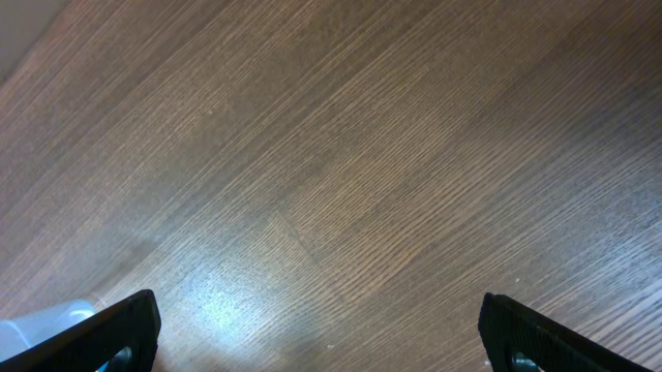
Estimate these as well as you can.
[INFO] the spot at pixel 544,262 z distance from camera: 10 inches
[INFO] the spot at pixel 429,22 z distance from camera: 10 inches
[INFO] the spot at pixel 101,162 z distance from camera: 12 inches
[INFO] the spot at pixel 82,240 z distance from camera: 13 inches
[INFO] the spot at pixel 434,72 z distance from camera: 10 inches
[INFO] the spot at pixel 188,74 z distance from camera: 12 inches
